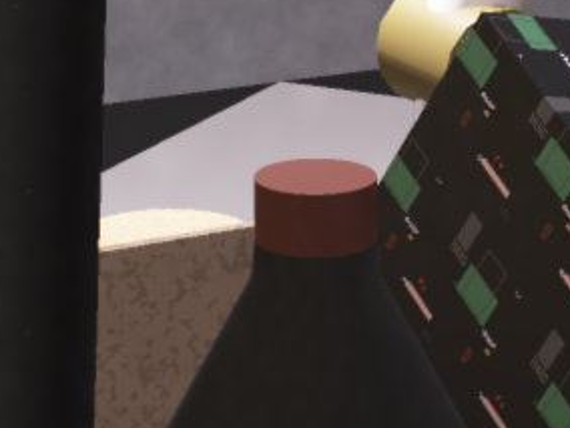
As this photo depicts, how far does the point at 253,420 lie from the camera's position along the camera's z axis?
2.376 feet

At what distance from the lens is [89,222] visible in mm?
512

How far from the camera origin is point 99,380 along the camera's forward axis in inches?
44.78

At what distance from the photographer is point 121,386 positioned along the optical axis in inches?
44.99

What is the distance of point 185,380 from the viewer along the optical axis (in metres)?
1.156

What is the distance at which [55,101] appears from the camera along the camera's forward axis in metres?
0.501

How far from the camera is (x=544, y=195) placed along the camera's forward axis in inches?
39.31

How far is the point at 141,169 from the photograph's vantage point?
276.2cm

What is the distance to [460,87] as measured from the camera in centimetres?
103.4
